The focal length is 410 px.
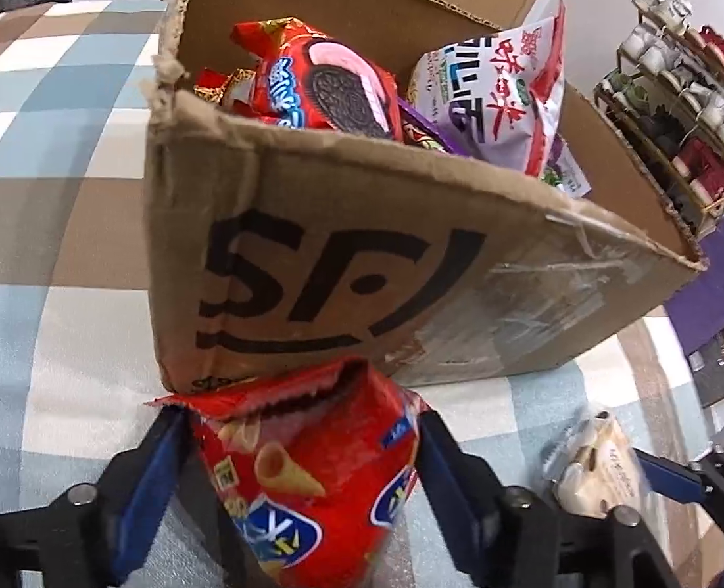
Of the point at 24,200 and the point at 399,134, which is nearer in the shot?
the point at 399,134

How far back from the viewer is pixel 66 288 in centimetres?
12.4

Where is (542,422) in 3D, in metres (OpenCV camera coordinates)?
(0.090, 0.061, 0.177)

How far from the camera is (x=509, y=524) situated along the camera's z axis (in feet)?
0.231

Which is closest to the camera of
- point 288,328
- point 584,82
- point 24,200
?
point 288,328

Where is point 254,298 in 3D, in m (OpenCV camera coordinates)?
(-0.020, 0.001, 0.075)

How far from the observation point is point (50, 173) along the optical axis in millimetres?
147

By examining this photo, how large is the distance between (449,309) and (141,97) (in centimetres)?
22.4

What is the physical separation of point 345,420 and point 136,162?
0.555ft

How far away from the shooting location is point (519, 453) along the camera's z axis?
0.162 meters

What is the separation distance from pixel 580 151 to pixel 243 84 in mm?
168

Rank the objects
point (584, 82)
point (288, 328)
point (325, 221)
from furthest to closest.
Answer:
1. point (584, 82)
2. point (288, 328)
3. point (325, 221)

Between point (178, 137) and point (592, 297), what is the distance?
11.8 cm

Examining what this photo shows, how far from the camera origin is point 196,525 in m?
0.102

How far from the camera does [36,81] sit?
7.06 inches

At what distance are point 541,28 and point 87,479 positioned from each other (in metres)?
0.224

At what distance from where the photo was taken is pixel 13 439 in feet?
0.289

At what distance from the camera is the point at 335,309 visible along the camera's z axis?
85 millimetres

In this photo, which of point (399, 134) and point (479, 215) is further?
point (399, 134)

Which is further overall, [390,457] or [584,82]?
[584,82]

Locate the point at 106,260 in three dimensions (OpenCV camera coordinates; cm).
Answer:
(-10.0, -1.4, 13.7)

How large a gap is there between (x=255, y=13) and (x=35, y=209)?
135 mm

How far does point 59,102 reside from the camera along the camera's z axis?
6.91 inches
